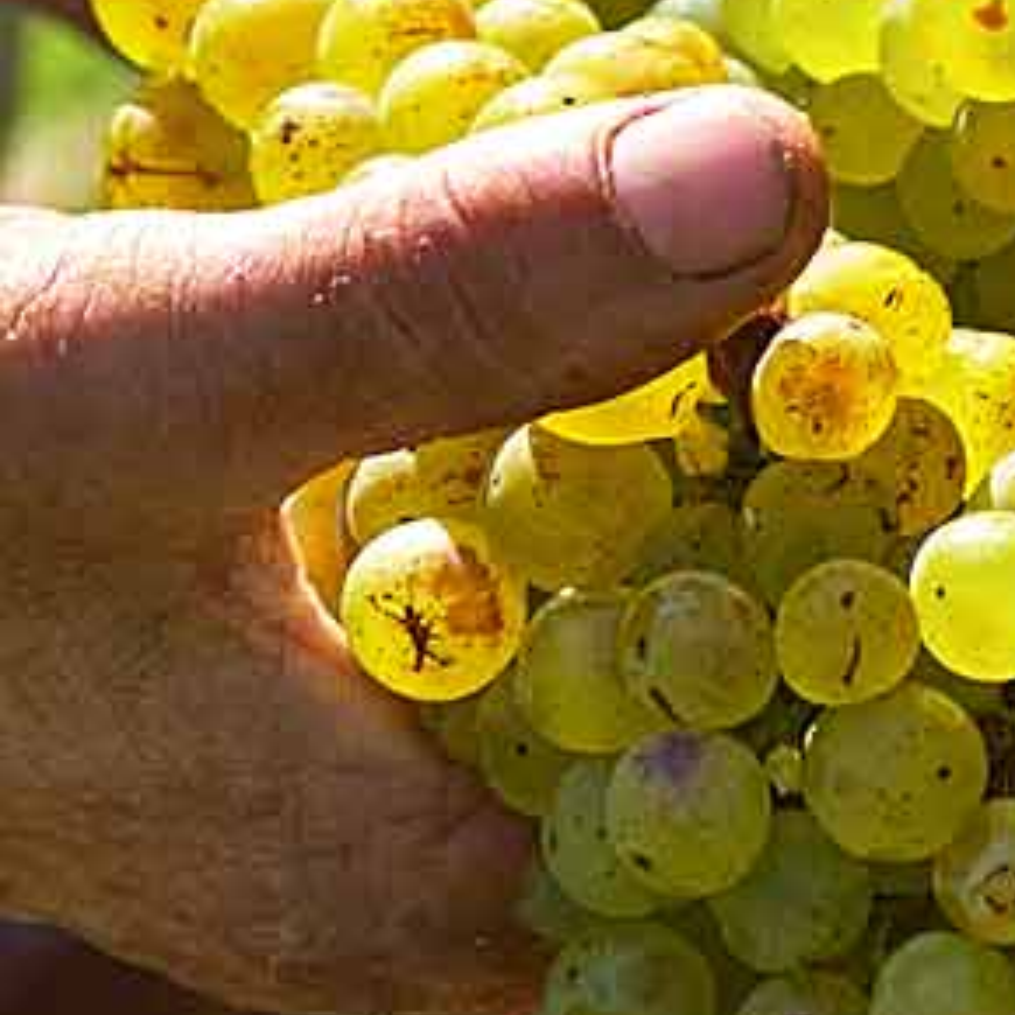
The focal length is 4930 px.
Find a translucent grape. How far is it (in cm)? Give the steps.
Location: (897, 775)
Endpoints: (817, 820), (974, 726)
Apparent size = sqrt((974 - 817)^2 + (820 - 726)^2) = 183 px
Actual size ≈ 1.4 cm
Depth = focal length * actual size / apparent size = 4930 * 1.4 / 183 = 37.7 cm
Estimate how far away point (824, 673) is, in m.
0.390
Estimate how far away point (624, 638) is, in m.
0.398
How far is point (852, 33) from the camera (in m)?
0.431
